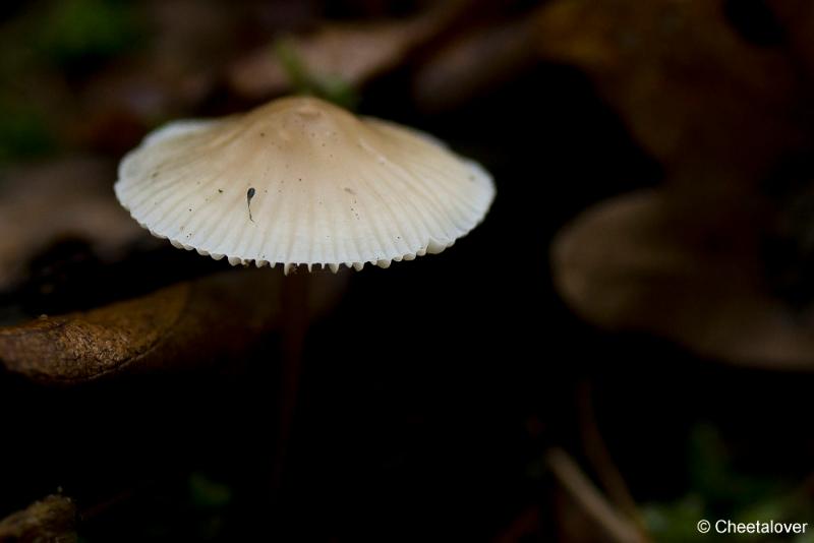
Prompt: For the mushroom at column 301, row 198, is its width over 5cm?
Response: no

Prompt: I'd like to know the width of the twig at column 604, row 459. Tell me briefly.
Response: Approximately 0.2cm.

